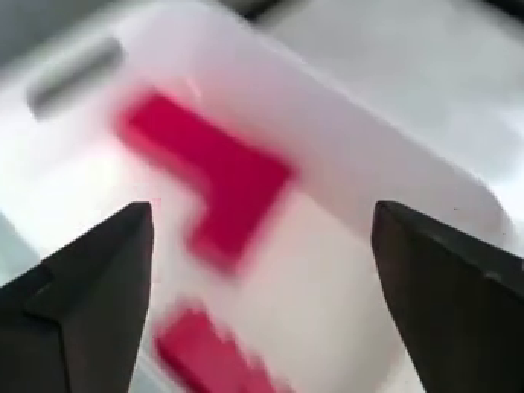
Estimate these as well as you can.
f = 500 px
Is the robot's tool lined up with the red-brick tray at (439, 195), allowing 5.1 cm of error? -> No
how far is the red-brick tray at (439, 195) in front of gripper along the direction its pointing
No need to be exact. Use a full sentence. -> For the fingertips to be even with the red-brick tray at (439, 195), the arm must advance 11 cm.
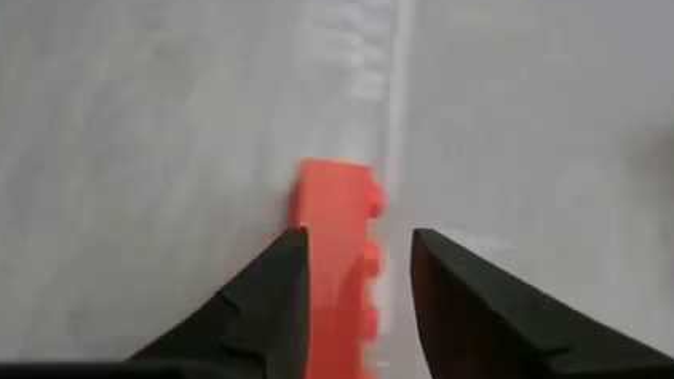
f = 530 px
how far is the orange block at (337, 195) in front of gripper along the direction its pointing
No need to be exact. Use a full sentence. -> For the fingertips to be even with the orange block at (337, 195), the arm must advance 3 cm.
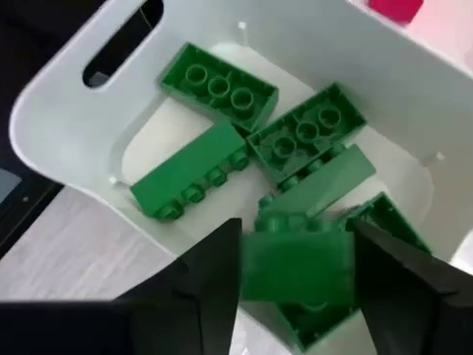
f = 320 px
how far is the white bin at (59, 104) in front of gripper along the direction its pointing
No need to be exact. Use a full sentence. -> For the fingertips to be even with the white bin at (59, 104), the arm must advance 5 cm.
